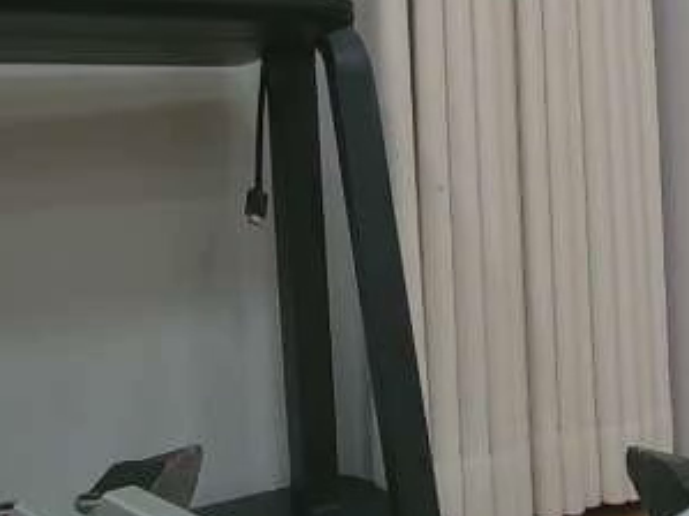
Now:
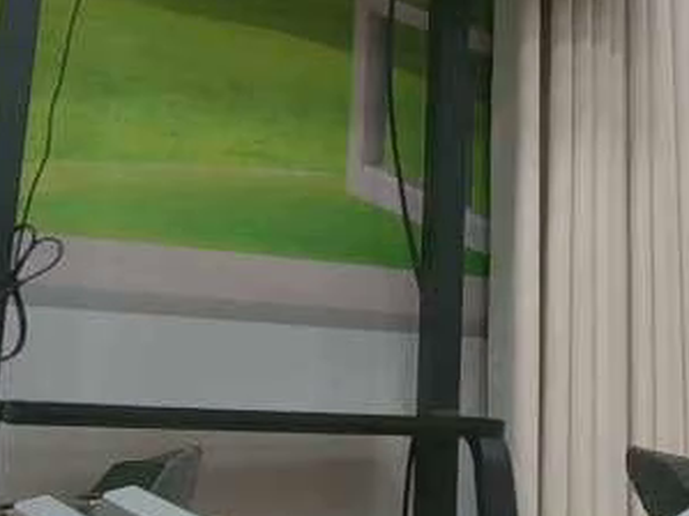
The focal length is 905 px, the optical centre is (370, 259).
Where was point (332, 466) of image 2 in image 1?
[172, 113]
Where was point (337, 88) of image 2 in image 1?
out of view
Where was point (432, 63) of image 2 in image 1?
out of view
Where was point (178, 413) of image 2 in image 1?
out of view
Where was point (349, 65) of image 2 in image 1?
out of view
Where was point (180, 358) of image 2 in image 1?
out of view
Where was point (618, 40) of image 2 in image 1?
out of view
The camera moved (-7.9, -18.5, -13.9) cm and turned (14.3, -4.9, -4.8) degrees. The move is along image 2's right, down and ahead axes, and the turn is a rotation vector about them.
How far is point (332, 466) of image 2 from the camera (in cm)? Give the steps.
Same point in image 1: (172, 113)
Lens distortion: small
Without the rotation = (172, 113) rotated by (-14.3, 4.9, 4.8) degrees = (257, 328)
Shift in y = 328 - 466 = -138 px
Pixels from centre = 328 - 259 = 69 px
Depth = (focal length * move down - pixels from centre * move ahead) / shift = (905 * (-18.5) - 69 * (-13.9)) / (-138) = (-16742.5 - (-959.1)) / (-138) = -15783.4 / (-138) = 114.4 cm
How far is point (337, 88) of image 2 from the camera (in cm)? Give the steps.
Same point in image 1: out of view, so can't triangulate
Depth ~ 120.9 cm
